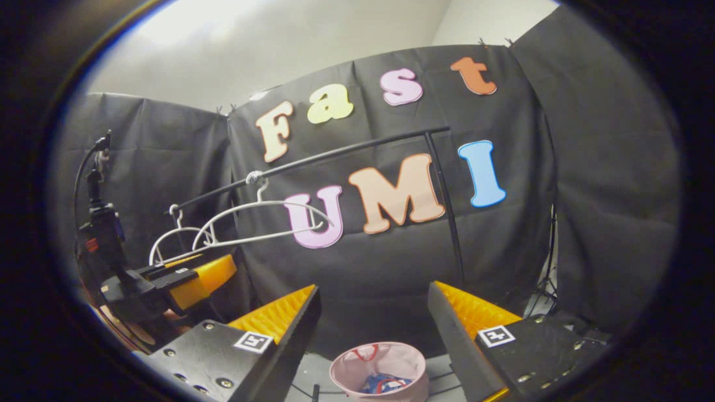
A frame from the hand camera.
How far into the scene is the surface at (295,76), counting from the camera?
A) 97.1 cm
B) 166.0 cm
A
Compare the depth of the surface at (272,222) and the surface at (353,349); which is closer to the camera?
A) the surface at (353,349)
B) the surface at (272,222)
A
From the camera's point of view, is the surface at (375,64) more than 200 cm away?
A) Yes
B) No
B
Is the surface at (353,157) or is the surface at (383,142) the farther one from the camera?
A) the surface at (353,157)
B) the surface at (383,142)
A
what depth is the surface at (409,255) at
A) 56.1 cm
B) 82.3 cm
B
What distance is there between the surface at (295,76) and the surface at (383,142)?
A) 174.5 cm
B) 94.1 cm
B
